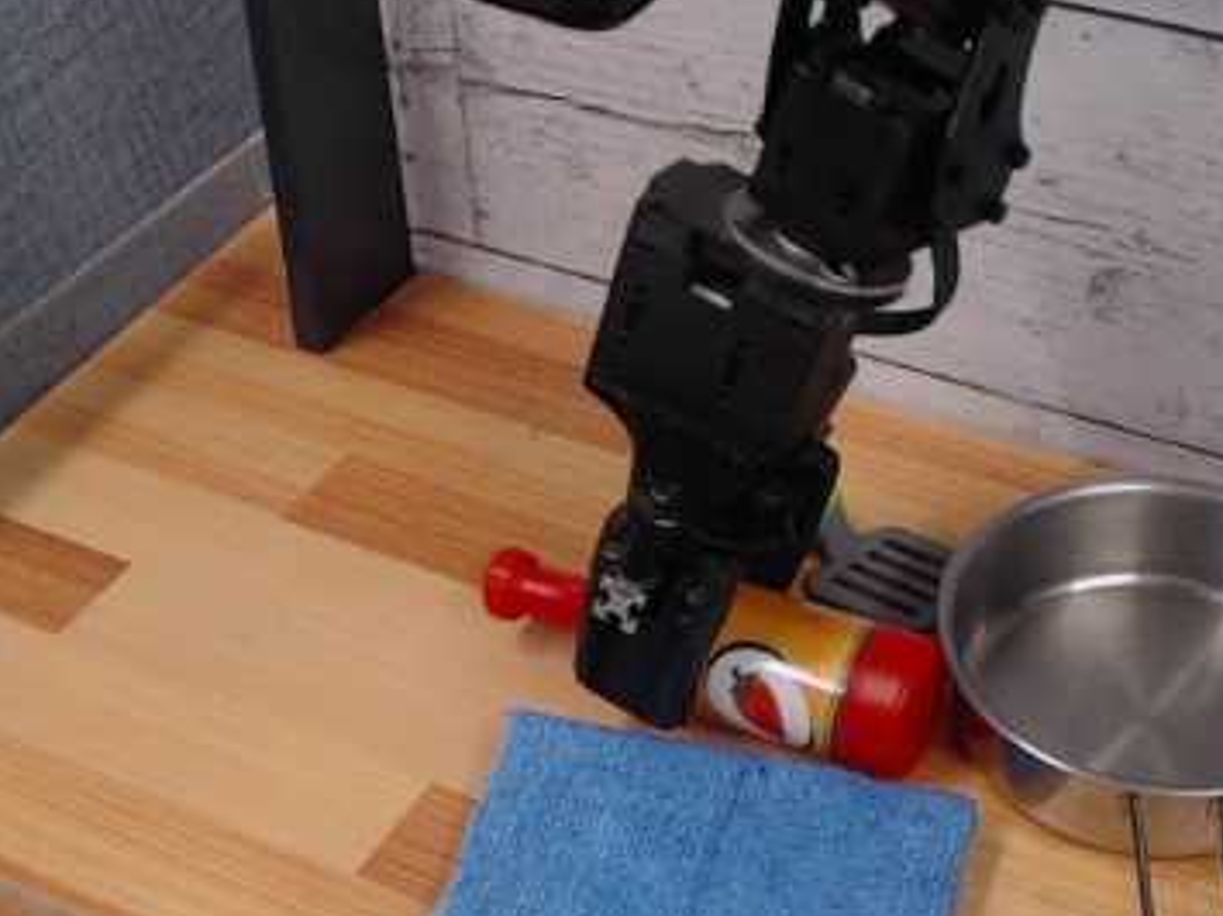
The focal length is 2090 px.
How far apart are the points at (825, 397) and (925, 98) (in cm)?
6.9
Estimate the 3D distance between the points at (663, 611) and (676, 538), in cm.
1.7
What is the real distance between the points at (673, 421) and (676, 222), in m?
0.04
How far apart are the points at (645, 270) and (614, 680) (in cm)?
9.0
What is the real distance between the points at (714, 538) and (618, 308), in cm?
5.2
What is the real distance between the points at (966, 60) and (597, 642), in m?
0.14
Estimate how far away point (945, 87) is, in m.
0.41
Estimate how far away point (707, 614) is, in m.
0.43
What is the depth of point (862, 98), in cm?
39.4
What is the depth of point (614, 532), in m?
0.43
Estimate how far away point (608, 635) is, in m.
0.46
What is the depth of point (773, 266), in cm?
40.8
